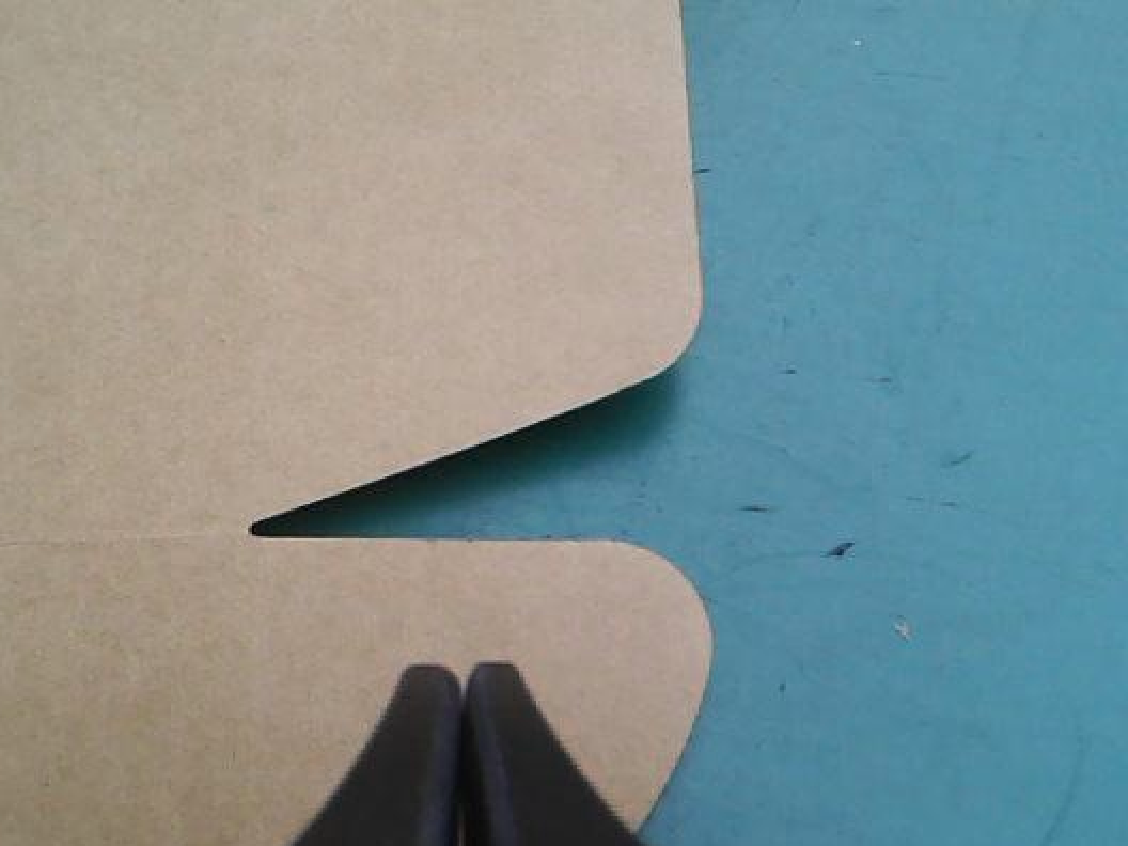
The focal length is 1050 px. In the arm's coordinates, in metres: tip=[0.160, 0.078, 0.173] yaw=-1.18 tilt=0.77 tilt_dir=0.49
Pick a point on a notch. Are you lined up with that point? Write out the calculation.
Notch: pixel (402, 513)
Where the gripper would land if lowered straight down: (487, 814)
Gap right in the image ≈ -0.019 m
Gap up in the image ≈ 0.062 m
Image right, in the arm's axes = (cos(yaw), sin(yaw)) = (cos(-1.18), sin(-1.18)) = (0.381, -0.925)
Image up, in the arm's axes = (-sin(yaw), cos(yaw)) = (0.925, 0.381)
Move = gap right · image right + gap up · image up = -0.019 · (0.381, -0.925) + 0.062 · (0.925, 0.381) = (0.050, 0.041) m
Goal = tip + move = (0.160, 0.078) + (0.050, 0.041) = (0.210, 0.119) m
Distance to move = √(0.050² + 0.041²) = 0.065 m
Lined up (within 0.02 m)? 0.065 ≥ 0.02, so no
